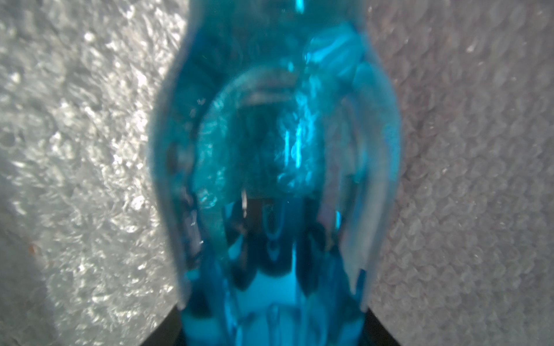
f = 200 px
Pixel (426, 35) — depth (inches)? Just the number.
3.1
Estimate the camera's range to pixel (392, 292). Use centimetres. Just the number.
12.0
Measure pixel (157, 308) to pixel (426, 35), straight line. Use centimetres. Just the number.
17.1
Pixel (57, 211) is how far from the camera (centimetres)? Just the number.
8.0
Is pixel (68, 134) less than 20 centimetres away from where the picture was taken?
Yep.
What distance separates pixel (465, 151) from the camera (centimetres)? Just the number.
9.7
